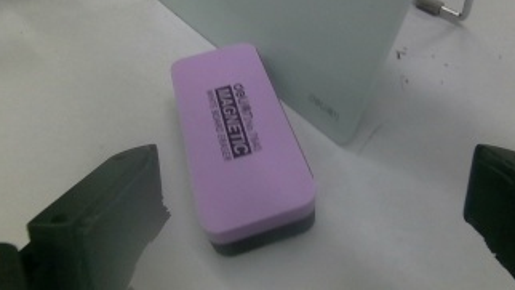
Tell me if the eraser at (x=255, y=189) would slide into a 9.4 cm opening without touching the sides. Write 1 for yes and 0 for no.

1

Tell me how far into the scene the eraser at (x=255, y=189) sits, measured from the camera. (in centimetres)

14.5 cm

